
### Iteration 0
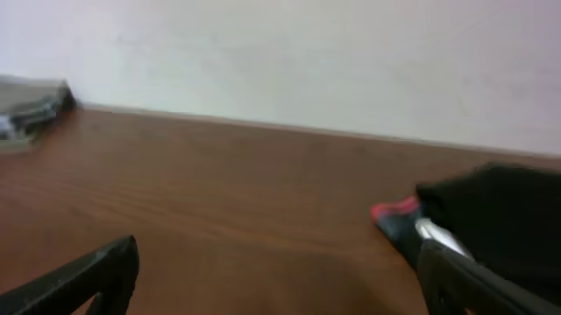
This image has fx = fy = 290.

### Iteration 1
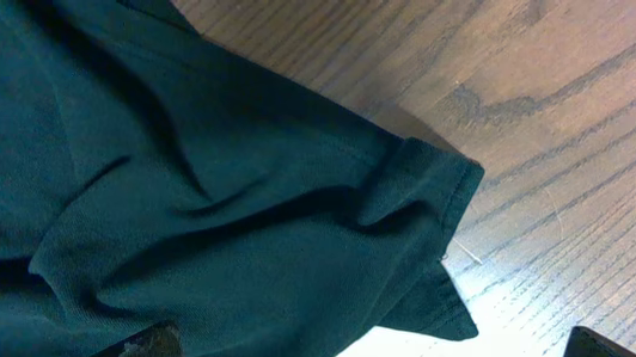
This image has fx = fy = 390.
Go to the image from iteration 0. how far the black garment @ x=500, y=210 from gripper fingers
34.7 centimetres.
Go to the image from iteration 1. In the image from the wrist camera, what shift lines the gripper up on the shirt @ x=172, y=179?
Left by 10.0 centimetres / up by 0.7 centimetres.
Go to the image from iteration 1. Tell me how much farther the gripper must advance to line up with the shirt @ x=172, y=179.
10.9 centimetres.
